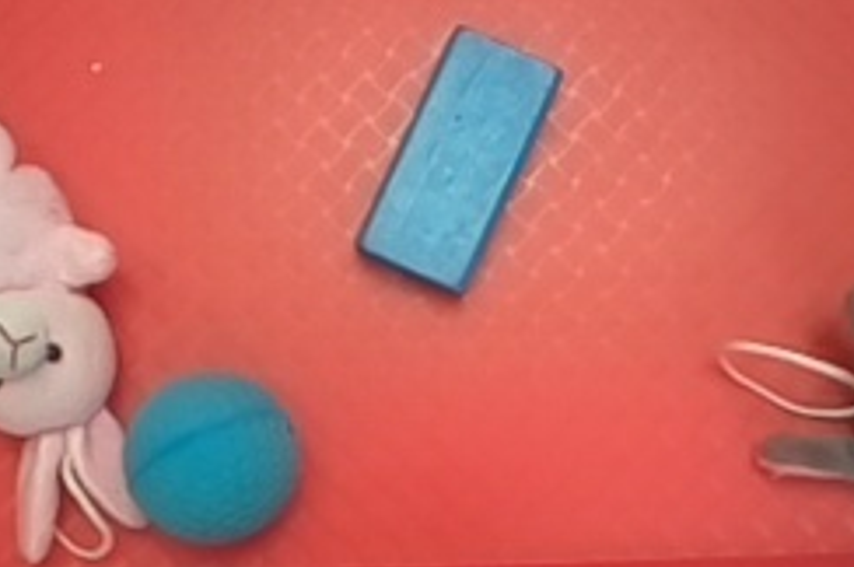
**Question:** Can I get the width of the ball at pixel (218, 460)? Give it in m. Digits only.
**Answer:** 0.037

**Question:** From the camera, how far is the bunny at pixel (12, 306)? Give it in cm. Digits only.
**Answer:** 25.8

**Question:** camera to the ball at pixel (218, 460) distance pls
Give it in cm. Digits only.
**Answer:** 25.0

